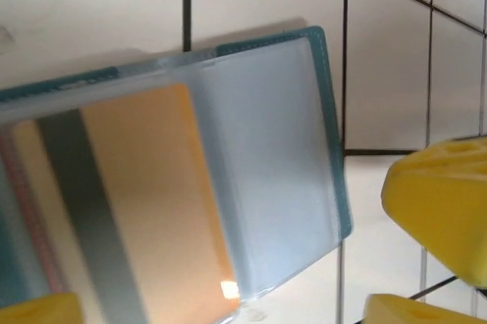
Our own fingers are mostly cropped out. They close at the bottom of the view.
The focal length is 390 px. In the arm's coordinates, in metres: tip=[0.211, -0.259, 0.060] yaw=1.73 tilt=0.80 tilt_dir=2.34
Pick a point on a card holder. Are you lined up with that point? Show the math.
Card holder: at (269, 158)
Going straight down, the gripper lands at: (141, 272)
Error right in the image ≈ 0.057 m
Error up in the image ≈ 0.037 m
Image right, in the arm's axes = (cos(yaw), sin(yaw)) = (cos(1.73), sin(1.73)) = (-0.159, 0.987)
Image up, in the arm's axes = (-sin(yaw), cos(yaw)) = (-0.987, -0.159)
Move = error right × image right + error up × image up = 0.057 × (-0.159, 0.987) + 0.037 × (-0.987, -0.159) = (-0.046, 0.050) m
Goal = tip + move = (0.211, -0.259) + (-0.046, 0.050) = (0.165, -0.209) m
Distance to move = √((-0.046)² + 0.050²) = 0.068 m
Lined up (within 0.02 m)? 0.068 ≥ 0.02, so no
